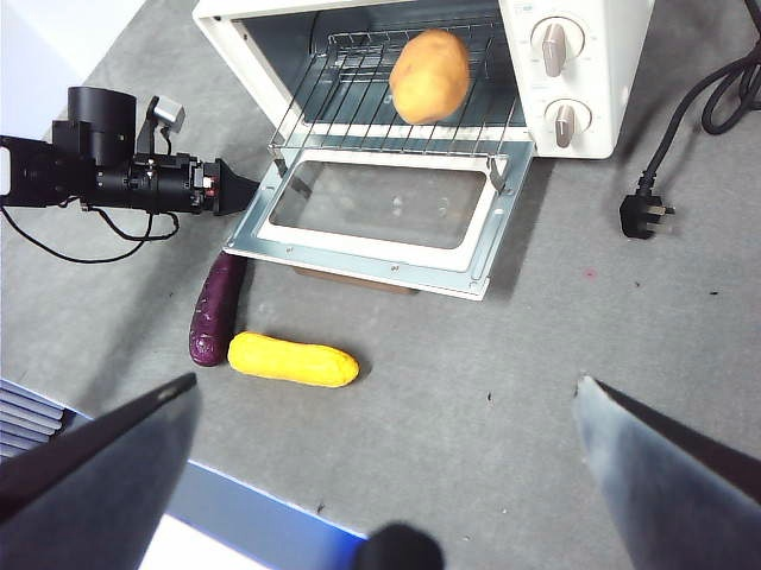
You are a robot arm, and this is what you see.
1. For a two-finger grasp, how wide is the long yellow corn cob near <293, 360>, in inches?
Around 1.3 in, I'd say.
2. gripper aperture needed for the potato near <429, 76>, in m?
Around 0.069 m across.
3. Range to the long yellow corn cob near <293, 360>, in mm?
Depth: 474 mm.
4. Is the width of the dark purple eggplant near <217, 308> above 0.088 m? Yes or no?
no
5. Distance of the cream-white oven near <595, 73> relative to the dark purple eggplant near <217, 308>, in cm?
My estimate is 40.0 cm.
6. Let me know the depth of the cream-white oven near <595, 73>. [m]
Roughly 0.391 m from the viewpoint.
